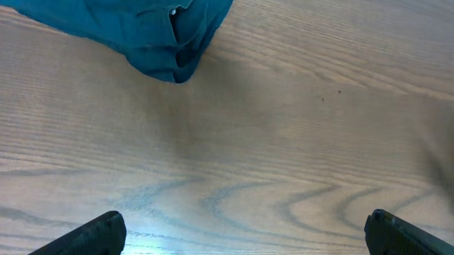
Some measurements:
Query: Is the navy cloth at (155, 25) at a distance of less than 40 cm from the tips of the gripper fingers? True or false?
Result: True.
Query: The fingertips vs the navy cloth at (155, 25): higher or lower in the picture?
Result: Lower.
